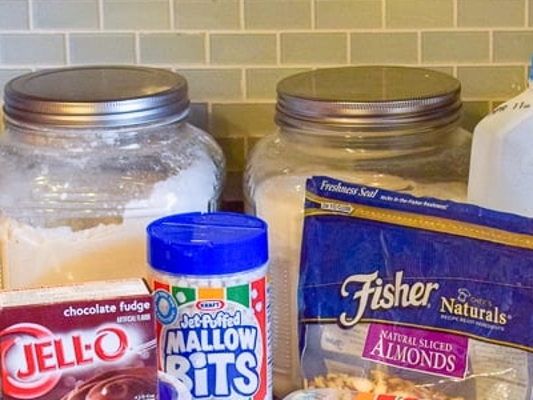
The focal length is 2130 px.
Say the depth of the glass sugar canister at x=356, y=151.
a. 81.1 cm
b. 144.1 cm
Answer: b. 144.1 cm
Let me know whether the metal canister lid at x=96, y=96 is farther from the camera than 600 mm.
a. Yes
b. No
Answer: a. Yes
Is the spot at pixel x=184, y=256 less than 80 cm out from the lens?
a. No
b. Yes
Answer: a. No
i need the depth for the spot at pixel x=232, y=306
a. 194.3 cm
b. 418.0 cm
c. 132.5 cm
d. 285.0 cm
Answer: c. 132.5 cm
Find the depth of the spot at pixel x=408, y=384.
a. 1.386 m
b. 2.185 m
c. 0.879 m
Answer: a. 1.386 m
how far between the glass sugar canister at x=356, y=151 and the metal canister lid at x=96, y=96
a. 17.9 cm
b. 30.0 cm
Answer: a. 17.9 cm
